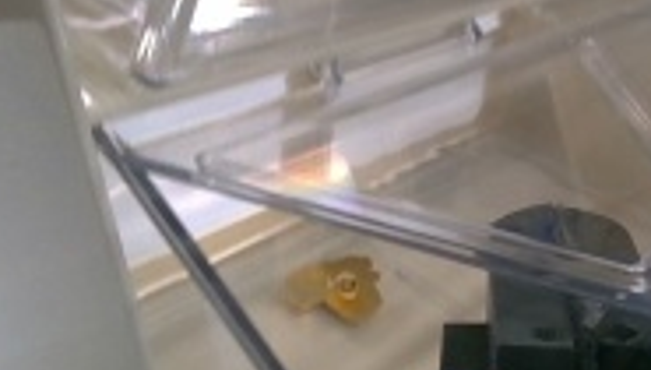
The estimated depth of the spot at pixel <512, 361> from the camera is 0.079 m.
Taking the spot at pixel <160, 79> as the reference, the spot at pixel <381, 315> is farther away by 0.138 m.
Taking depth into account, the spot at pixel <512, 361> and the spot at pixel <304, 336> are 0.184 m apart.
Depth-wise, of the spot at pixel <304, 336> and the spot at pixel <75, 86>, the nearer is the spot at pixel <75, 86>.
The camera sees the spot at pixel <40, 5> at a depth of 0.117 m.
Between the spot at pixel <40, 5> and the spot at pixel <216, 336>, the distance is 0.157 m.
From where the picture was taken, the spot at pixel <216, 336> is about 0.256 m away.
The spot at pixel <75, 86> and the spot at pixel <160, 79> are 0.014 m apart.
